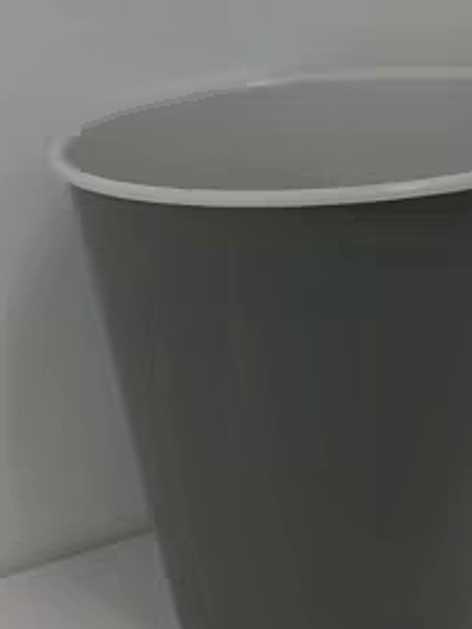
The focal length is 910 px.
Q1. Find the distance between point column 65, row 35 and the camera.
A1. 41.3 centimetres

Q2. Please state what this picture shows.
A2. The picture shows a dark gray, tapered container with a pale rim, standing near a light-colored wall.

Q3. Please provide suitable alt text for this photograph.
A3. A dark gray bin-like container with a pale rim beside a plain wall.

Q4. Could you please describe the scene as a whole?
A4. A dark gray, round container with a lighter rim fills most of the view and extends beyond the right and bottom edges. It narrows toward its base and stands in front of a plain, pale wall, with a small area of light surface visible at the lower left. The image is dim and somewhat blurry.

